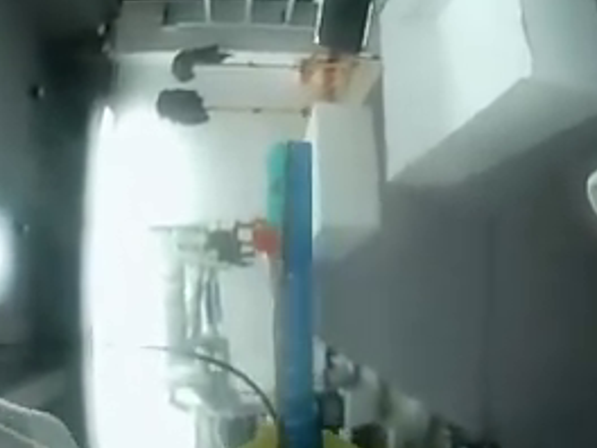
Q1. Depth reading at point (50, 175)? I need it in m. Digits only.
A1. 4.24

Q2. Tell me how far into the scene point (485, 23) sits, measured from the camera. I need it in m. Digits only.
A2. 0.56

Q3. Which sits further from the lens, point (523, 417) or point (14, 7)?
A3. point (14, 7)

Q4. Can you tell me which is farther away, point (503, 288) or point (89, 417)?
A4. point (89, 417)

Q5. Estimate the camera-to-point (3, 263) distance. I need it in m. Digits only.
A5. 3.50

